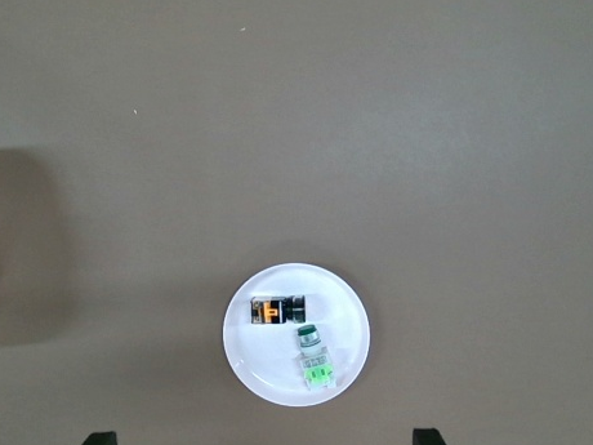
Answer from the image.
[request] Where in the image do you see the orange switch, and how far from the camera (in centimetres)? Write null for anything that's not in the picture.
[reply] (279, 311), 60.0 cm
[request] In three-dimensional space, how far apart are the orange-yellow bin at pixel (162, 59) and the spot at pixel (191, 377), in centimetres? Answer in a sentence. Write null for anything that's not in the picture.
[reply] null
